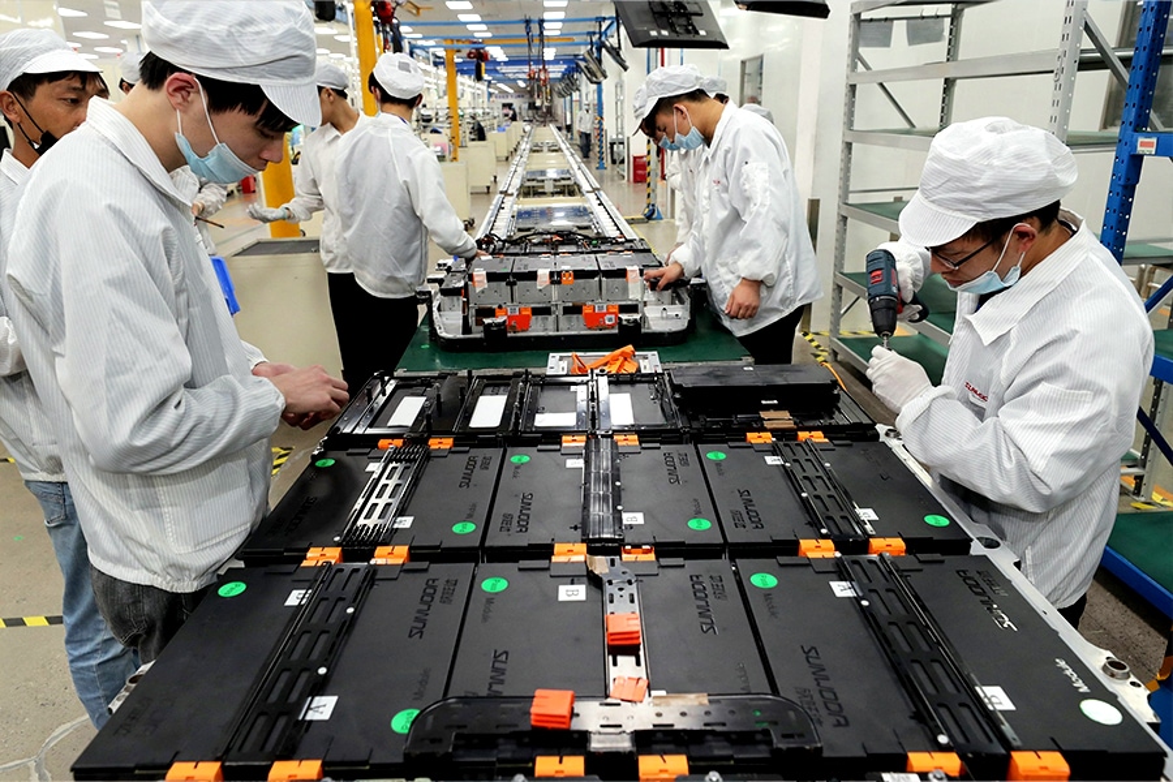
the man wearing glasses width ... 0.48 m.
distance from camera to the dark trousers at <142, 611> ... 1.41 m.
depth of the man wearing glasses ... 1.51 m.
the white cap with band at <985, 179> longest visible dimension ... 0.30 m.
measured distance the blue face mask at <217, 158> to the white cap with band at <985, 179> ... 1.21 m.
